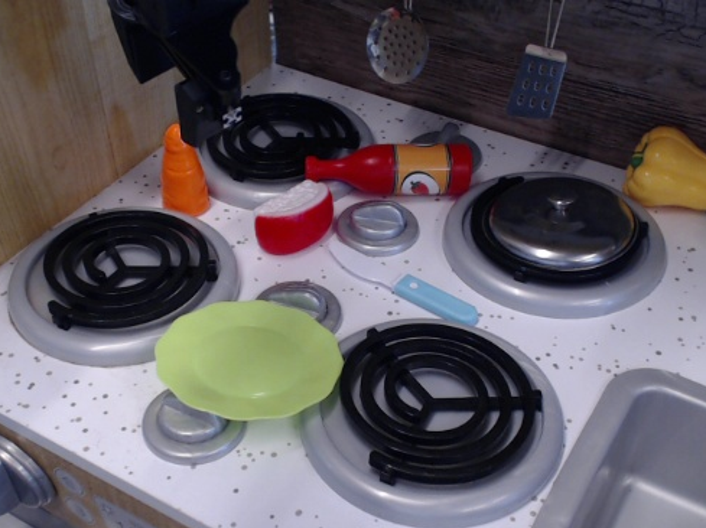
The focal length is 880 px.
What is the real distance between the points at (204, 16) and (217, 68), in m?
0.025
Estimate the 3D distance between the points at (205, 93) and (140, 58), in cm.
7.7
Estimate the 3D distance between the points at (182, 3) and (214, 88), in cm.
3.8
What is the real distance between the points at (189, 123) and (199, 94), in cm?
2.4
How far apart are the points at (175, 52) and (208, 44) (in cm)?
1.6
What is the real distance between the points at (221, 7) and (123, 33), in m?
0.066
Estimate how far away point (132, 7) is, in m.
0.432
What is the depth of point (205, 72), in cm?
40.4
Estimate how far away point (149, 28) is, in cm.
40.8
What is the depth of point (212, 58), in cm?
40.6
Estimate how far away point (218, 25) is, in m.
0.412
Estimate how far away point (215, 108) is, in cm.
42.0
